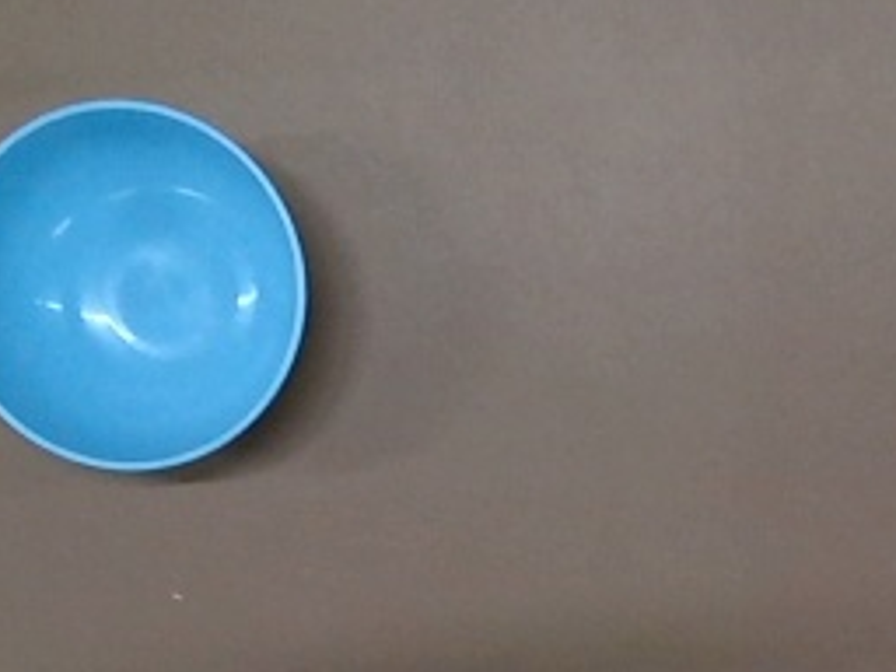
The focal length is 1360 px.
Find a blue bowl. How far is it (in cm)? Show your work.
Position in the image: (120, 253)
Opposite edges: (126, 103), (126, 470)
Apparent span = 470 - 103 = 367 px
True span ~ 13.4 cm
Depth = focal length * true span / apparent span = 1360 * 13.4 / 367 = 49.7 cm
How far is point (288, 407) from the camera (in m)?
0.55
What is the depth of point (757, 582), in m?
0.56
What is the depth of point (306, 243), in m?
0.54
